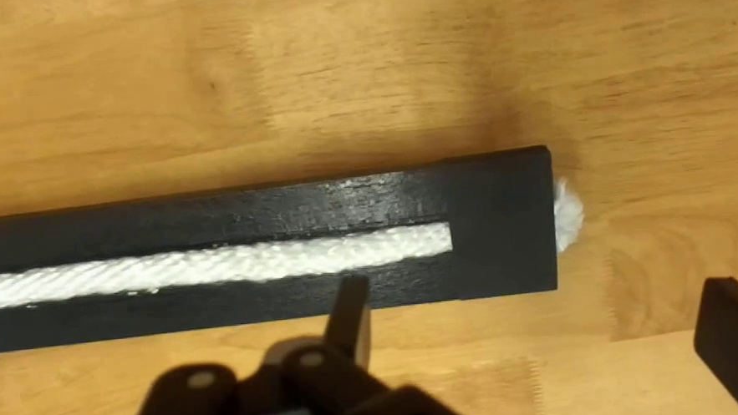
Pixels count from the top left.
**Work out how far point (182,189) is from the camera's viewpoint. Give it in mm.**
Depth: 352 millimeters.

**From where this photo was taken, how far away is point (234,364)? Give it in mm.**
381 millimeters, roughly.

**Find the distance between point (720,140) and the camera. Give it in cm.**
31.1 centimeters or so.

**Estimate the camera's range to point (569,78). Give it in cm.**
It's about 31.1 centimeters away.

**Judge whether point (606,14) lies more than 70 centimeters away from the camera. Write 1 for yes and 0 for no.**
0

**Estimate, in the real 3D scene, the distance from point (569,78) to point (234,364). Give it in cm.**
Just about 25.7 centimeters.

